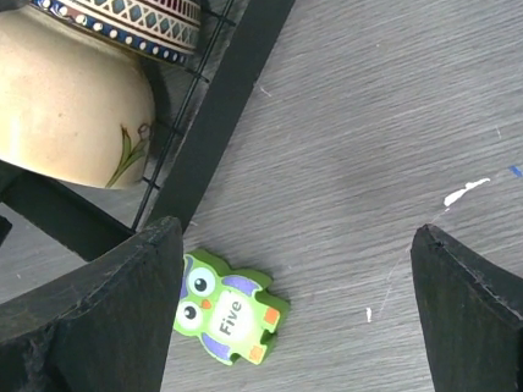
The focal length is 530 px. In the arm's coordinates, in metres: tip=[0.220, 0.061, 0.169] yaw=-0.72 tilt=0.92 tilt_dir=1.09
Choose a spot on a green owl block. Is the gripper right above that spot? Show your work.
Green owl block: pixel (226, 313)
Spot straight below the gripper: (382, 205)
Offset right in the image ≈ -0.090 m
Offset up in the image ≈ -0.064 m
Image right, in the arm's axes = (cos(yaw), sin(yaw)) = (cos(-0.72), sin(-0.72)) = (0.752, -0.659)
Image up, in the arm's axes = (-sin(yaw), cos(yaw)) = (0.659, 0.752)
Move = offset right · image right + offset up · image up = -0.090 · (0.752, -0.659) + (-0.064) · (0.659, 0.752) = (-0.110, 0.011) m
Goal = tip + move = (0.220, 0.061) + (-0.110, 0.011) = (0.110, 0.072) m
Distance to move = √((-0.110)² + 0.011²) = 0.111 m
Lined up (within 0.02 m)? 0.111 ≥ 0.02, so no
